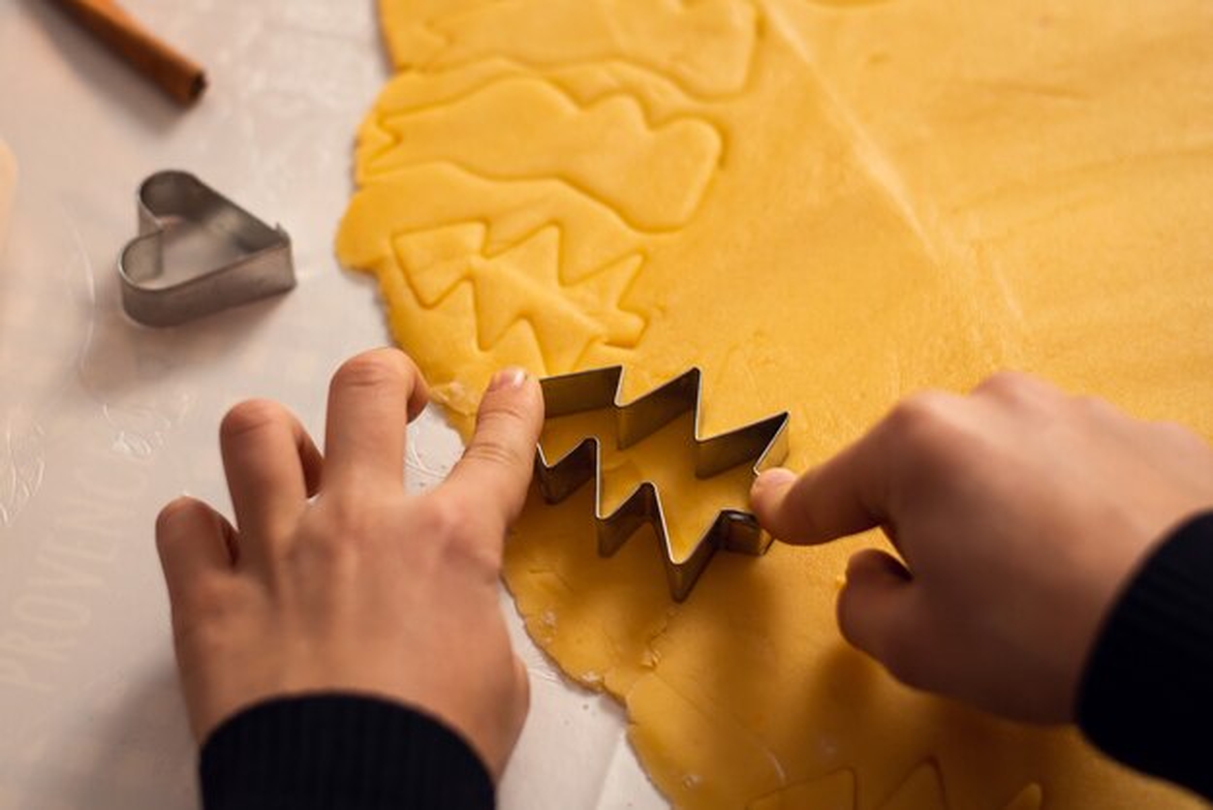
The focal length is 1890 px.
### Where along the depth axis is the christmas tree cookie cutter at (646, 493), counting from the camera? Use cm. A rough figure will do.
44

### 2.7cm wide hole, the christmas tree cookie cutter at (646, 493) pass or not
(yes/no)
no

